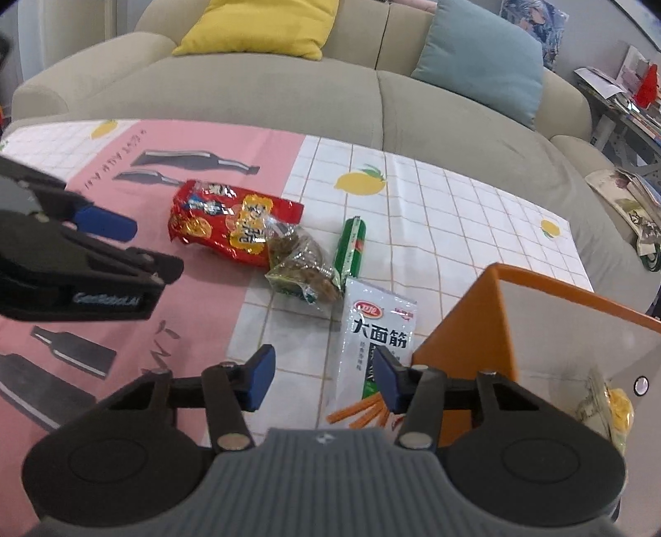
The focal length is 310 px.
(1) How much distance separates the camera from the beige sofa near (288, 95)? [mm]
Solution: About 523 mm.
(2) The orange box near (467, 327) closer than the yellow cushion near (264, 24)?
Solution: Yes.
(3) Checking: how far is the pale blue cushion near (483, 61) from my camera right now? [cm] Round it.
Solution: About 74 cm.
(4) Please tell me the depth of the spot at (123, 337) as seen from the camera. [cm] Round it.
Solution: About 19 cm.
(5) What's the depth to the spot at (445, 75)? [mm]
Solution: About 790 mm.
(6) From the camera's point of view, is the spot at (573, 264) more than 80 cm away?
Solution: No.
